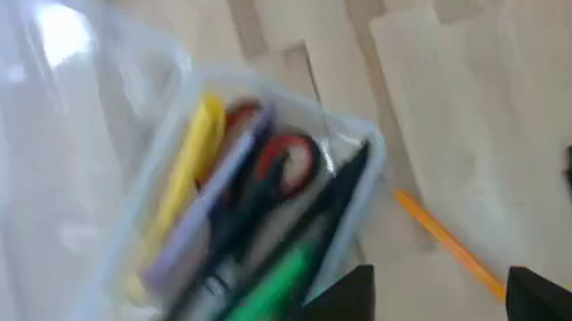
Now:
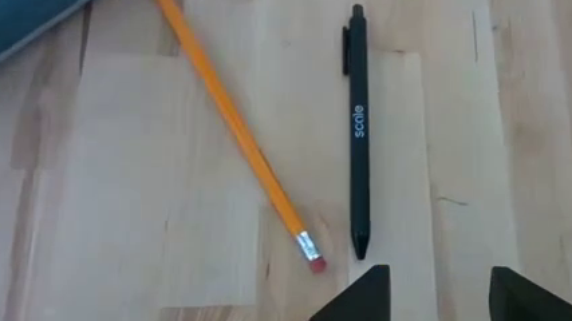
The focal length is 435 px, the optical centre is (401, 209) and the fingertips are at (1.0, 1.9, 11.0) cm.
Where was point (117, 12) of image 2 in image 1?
[373, 224]
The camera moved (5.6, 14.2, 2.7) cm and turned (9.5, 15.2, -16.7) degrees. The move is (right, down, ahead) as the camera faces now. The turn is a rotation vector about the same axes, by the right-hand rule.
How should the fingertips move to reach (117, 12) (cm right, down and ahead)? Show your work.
Same point in image 1: (373, 224)
Lens distortion: small
With the camera's turn undone = (373, 224) rotated by (-9.5, -15.2, 16.7) degrees = (237, 272)
Disparity in y = 272 - 12 = 260 px
Pixels from centre = 272 - 209 = 63 px
Depth = (focal length * move down - pixels from centre * move ahead) / disparity = (435 * 14.2 - 63 * 2.7) / 260 = (6177 - 170.1) / 260 = 6006.9 / 260 = 23.1 cm
Right of the camera ~ -15.3 cm
Down from the camera ~ -10.6 cm
From the fingertips = (right, down, depth) - fingertips = (-15.3, -10.6, 23.1) - (1.0, 1.9, 11.0) = (-16.3, -12.5, 12.1) cm
Is that point where the fingertips would close? no
